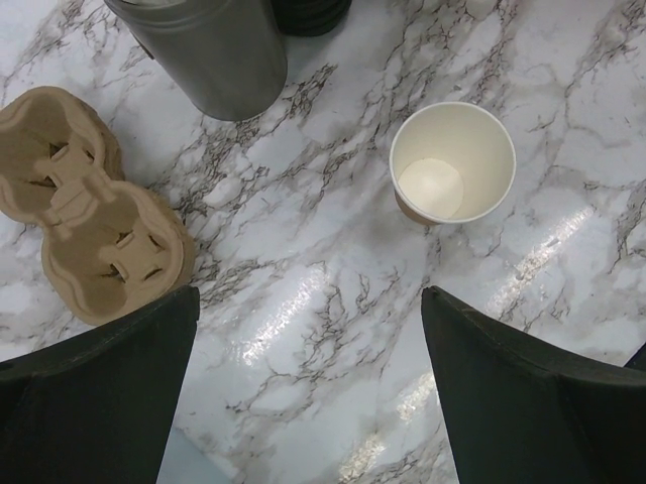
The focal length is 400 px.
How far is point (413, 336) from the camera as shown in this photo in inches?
13.92

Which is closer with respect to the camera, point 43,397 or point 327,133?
point 43,397

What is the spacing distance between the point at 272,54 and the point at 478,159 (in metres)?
0.198

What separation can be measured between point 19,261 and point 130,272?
0.442 ft

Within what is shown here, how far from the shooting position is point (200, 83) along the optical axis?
32.4 centimetres

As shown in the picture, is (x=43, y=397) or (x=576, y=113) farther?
(x=576, y=113)

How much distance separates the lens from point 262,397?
35.7 centimetres

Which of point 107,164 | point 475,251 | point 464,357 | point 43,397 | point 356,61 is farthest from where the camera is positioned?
point 356,61

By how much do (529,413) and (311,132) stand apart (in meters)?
0.343

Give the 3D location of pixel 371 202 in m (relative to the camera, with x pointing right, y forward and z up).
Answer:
(0.043, 0.370, 0.042)

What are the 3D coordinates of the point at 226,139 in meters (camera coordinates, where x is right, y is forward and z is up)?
(-0.097, 0.387, 0.105)

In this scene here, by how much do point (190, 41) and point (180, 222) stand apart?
135 mm

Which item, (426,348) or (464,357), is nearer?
(464,357)

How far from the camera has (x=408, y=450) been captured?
34.3 centimetres

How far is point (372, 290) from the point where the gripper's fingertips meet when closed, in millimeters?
218

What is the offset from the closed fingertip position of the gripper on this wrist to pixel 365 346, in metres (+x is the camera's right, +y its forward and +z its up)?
(0.042, 0.206, -0.071)

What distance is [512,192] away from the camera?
36.1 cm

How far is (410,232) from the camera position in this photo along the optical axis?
1.194 feet

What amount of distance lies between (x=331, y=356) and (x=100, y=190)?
0.798 feet

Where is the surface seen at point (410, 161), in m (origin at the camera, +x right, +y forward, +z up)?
(0.077, 0.359, 0.077)

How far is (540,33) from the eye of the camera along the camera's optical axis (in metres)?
0.376

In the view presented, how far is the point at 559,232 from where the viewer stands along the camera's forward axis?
1.162ft

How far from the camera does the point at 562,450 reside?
6.4cm

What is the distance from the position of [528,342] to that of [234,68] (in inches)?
11.85

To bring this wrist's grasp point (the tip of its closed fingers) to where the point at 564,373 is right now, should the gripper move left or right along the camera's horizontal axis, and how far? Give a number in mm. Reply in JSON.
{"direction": "right", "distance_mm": 49}

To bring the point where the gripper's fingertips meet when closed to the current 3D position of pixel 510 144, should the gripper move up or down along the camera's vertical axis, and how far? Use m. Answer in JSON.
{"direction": "up", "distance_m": 0.090}

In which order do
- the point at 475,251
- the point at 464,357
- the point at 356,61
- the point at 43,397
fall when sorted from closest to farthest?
the point at 43,397, the point at 464,357, the point at 475,251, the point at 356,61
